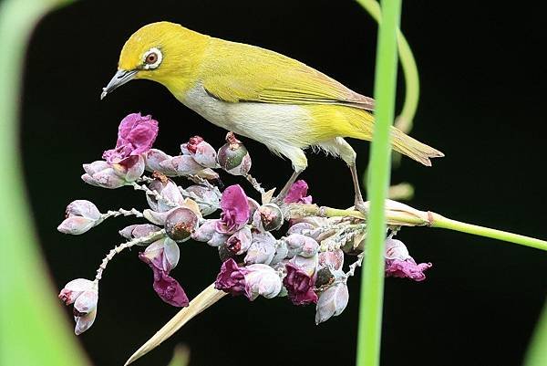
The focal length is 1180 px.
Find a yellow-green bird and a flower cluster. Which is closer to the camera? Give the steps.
Yellow-green bird: at (257, 96), depth ~ 43.8 cm
Flower cluster: at (230, 231), depth ~ 32.5 cm
Compare the depths: 32.5 < 43.8
Closer: flower cluster
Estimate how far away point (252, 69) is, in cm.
43.7
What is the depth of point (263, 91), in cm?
44.0
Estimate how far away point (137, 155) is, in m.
0.345
